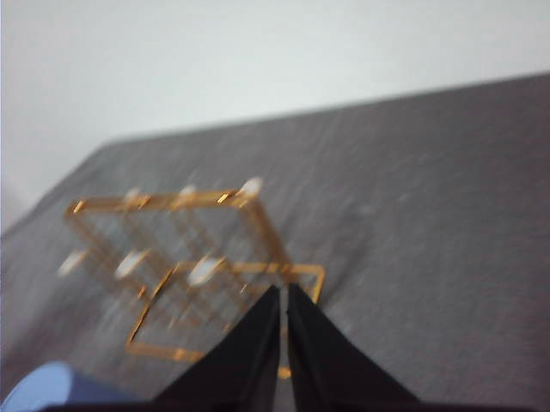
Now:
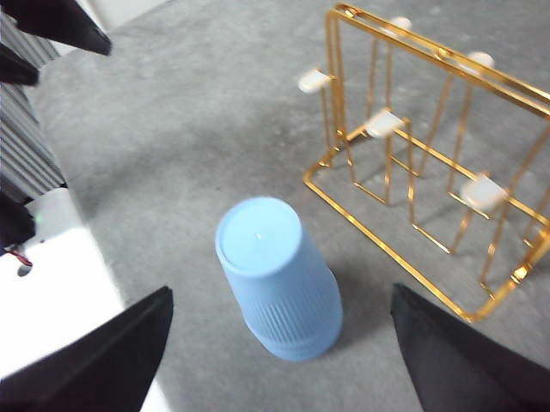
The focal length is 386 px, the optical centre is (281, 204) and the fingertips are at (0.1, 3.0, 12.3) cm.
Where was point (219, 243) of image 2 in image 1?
out of view
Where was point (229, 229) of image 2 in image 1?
out of view
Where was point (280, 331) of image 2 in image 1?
out of view
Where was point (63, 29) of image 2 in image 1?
out of view
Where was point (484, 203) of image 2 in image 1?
[206, 276]
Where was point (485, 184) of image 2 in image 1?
[205, 264]
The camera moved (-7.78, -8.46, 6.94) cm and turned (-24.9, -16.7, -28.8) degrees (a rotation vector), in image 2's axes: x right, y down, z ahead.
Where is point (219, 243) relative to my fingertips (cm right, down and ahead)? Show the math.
Same point in image 1: out of view, so can't triangulate
Depth ≈ 25.1 cm
Right of the camera = (x − centre x) × depth ÷ focal length = (219 − 281) × 25.1 ÷ 386 = -4.0 cm
Down from the camera = (y − centre y) × depth ÷ focal length = (243 − 204) × 25.1 ÷ 386 = 2.5 cm
Offset = (right, down, depth) − fingertips = (-4.0, 2.5, 25.1) − (0.1, 3.0, 12.3) = (-4.1, -0.5, 12.8) cm
Would the fingertips close on that exact spot? no
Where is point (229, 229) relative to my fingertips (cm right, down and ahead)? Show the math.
Same point in image 1: out of view, so can't triangulate
Depth ≈ 25.4 cm
Right of the camera = (x − centre x) × depth ÷ focal length = (229 − 281) × 25.4 ÷ 386 = -3.4 cm
Down from the camera = (y − centre y) × depth ÷ focal length = (229 − 204) × 25.4 ÷ 386 = 1.6 cm
Offset = (right, down, depth) − fingertips = (-3.4, 1.6, 25.4) − (0.1, 3.0, 12.3) = (-3.5, -1.4, 13.1) cm
Would the fingertips close on that exact spot? no
